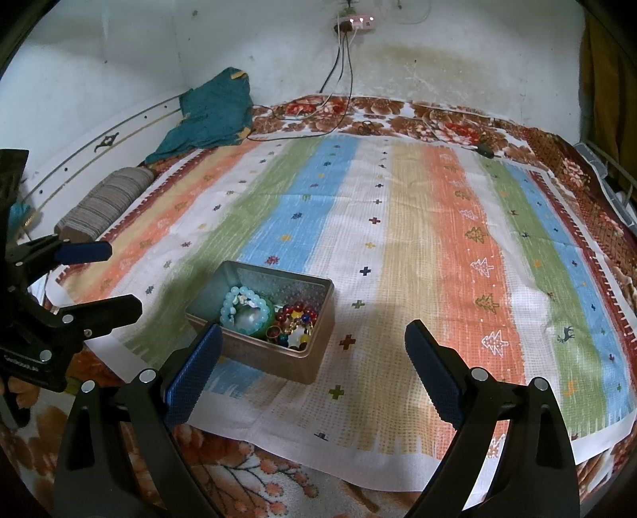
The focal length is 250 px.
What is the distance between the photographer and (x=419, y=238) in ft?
1.22

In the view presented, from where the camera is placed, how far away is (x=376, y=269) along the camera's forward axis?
0.34 m

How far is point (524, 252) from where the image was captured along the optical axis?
1.089 feet

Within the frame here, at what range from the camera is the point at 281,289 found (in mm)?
286

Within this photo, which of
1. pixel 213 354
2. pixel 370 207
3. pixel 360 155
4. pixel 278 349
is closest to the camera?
pixel 213 354

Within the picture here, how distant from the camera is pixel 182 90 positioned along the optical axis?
97.7 cm

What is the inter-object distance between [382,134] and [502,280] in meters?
0.65

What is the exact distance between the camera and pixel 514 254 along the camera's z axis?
330 millimetres

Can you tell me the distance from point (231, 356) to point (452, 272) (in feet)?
1.03

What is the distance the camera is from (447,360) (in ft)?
0.26

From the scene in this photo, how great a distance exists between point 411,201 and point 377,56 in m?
0.80

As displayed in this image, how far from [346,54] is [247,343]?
1119mm

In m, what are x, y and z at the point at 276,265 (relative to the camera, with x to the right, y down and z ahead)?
(-0.063, 0.008, 0.365)

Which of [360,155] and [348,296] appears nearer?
[348,296]

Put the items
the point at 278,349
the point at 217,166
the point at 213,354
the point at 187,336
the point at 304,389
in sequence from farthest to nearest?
the point at 217,166, the point at 187,336, the point at 304,389, the point at 278,349, the point at 213,354

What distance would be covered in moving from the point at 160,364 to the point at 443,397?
0.30m

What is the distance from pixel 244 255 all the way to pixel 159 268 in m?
0.16

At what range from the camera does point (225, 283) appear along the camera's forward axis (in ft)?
0.97

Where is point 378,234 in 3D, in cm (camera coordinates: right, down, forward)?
(9.8, -4.2, 38.9)

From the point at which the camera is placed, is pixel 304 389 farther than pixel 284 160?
No

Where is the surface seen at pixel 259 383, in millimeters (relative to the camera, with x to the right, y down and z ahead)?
(-60, 128, 226)

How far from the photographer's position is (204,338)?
91 millimetres

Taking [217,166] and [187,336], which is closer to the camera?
[187,336]
